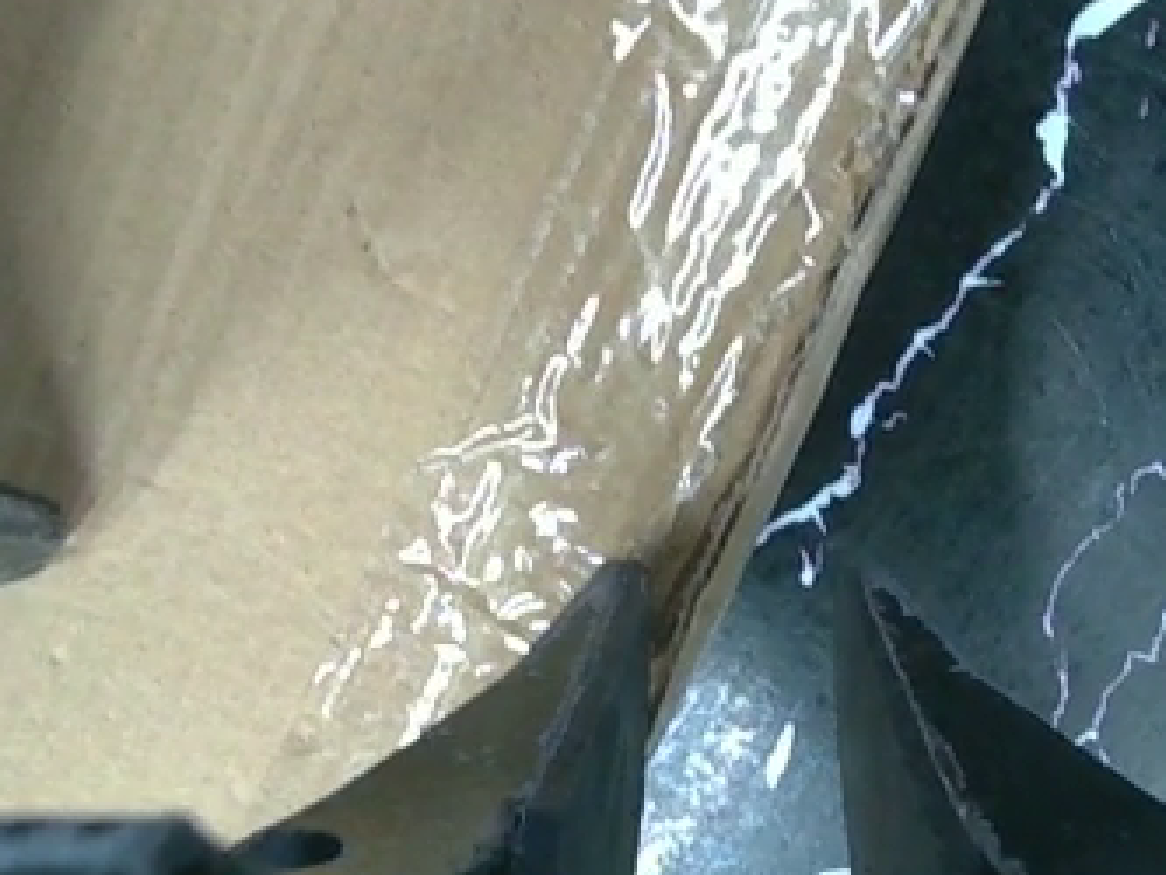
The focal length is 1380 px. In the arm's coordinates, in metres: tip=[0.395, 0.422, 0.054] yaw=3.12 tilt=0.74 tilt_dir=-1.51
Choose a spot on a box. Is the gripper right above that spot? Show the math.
Box: at (404, 141)
Where the gripper would land: (739, 589)
Error right in the image ≈ -0.032 m
Error up in the image ≈ 0.047 m
Image right, in the arm's axes = (cos(yaw), sin(yaw)) = (cos(3.12), sin(3.12)) = (-1.000, 0.022)
Image up, in the arm's axes = (-sin(yaw), cos(yaw)) = (-0.022, -1.000)
Move = error right × image right + error up × image up = -0.032 × (-1.000, 0.022) + 0.047 × (-0.022, -1.000) = (0.031, -0.048) m
Goal = tip + move = (0.395, 0.422) + (0.031, -0.048) = (0.426, 0.374) m
Length of the move = √(0.031² + (-0.048)²) = 0.057 m
Lined up (within 0.02 m)? 0.057 ≥ 0.02, so no
